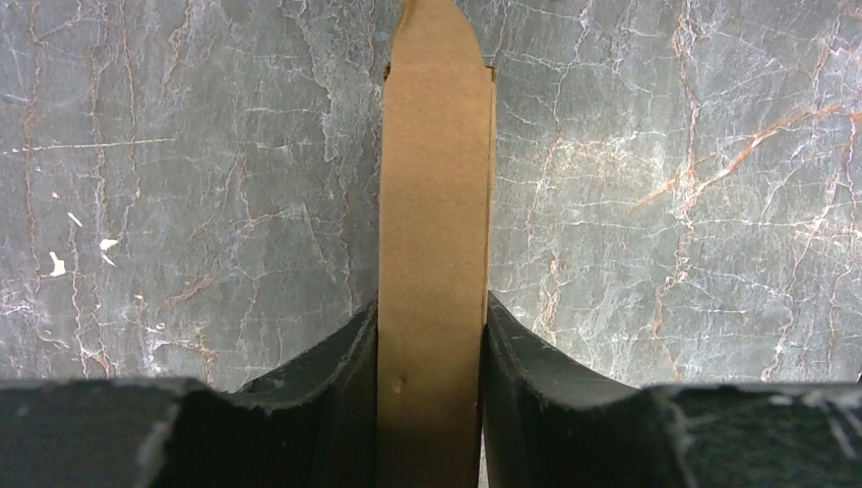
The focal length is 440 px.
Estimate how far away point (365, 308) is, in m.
0.123
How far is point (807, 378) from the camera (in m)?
0.189
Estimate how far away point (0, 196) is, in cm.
18.9
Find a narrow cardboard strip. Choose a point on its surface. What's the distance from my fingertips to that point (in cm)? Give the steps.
Where the fingertips would meet: pixel (432, 300), depth ≈ 14.9 cm
Narrow cardboard strip: pixel (438, 90), depth ≈ 9.9 cm
Ahead = object depth − fingertip depth = 9.9 − 14.9 = -5.0 cm
Right of the fingertips ≈ 0.2 cm
Down from the fingertips ≈ -5.3 cm
Straight-line distance = √(ahead² + right² + down²) = √((-5.0)² + 0.2² + (-5.3)²) = 7.3 cm
